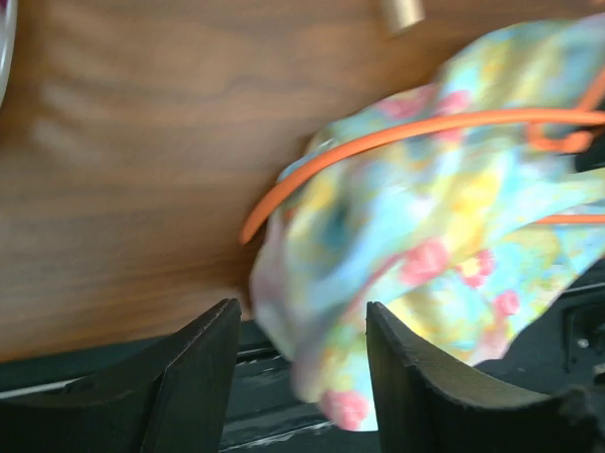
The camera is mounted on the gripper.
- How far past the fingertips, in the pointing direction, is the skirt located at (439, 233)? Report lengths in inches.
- 3.5 in
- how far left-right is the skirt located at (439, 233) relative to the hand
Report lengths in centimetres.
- 8.0 cm right
